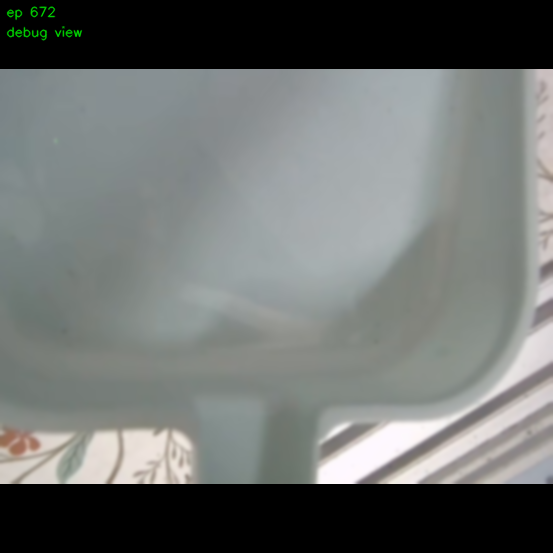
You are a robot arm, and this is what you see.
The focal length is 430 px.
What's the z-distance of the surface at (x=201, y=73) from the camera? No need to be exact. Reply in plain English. Roughly 0.10 meters from the viewpoint.
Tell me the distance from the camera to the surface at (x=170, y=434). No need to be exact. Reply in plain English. Roughly 0.17 meters.
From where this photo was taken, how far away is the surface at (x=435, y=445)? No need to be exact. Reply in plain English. Roughly 0.20 meters from the viewpoint.
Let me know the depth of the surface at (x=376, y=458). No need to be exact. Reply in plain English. 0.20 meters, roughly.
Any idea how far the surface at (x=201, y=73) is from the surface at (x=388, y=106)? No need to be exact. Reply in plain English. About 0.04 meters.
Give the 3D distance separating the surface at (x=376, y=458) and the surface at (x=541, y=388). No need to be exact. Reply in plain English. 0.08 meters or so.
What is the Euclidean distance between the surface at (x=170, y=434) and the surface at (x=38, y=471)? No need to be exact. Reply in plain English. About 0.05 meters, straight-line.
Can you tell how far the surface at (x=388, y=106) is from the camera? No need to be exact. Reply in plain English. 0.11 meters, roughly.
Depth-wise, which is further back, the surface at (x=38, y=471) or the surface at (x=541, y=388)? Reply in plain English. The surface at (x=541, y=388) is farther.
